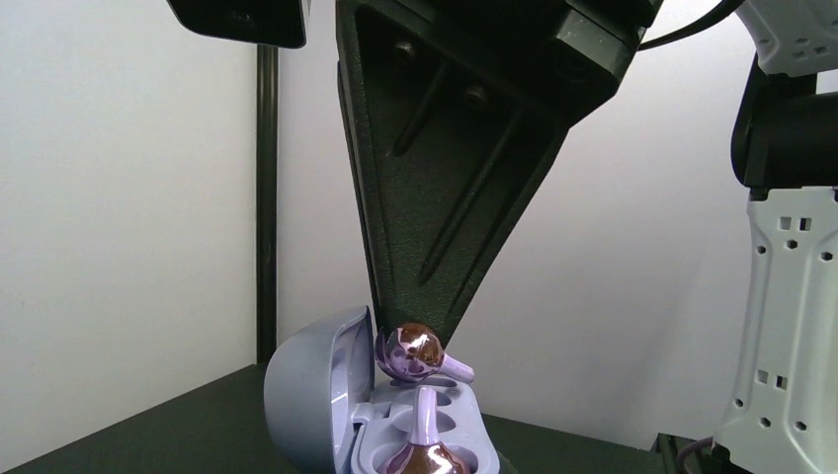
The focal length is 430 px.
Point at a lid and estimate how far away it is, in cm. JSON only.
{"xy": [321, 375], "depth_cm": 8.6}
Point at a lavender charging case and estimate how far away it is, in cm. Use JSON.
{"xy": [339, 420], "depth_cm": 8.8}
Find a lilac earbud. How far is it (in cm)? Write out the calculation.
Position in the image: (411, 357)
Opposite edges: (424, 326), (424, 377)
Apparent span = 377 - 326 = 51 px
Actual span ≈ 1.2 cm
Depth = focal length · actual span / apparent span = 430 · 1.2 / 51 = 10.1 cm
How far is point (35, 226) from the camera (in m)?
0.52
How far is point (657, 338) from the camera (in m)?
0.59
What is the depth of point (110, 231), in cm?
59.5
